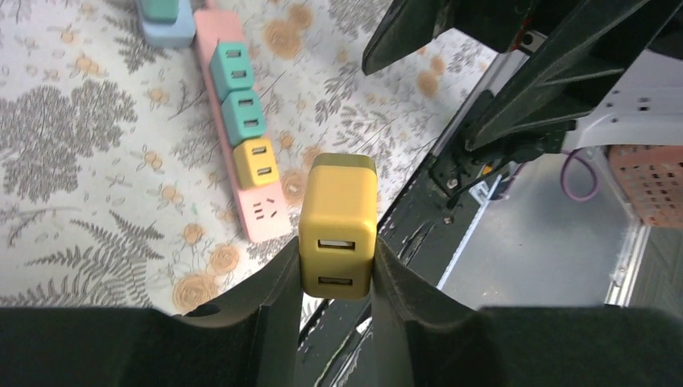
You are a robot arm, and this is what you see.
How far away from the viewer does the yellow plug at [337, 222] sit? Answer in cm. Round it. approximately 11 centimeters
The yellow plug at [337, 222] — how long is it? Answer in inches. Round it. approximately 2 inches
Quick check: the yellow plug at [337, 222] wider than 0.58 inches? yes
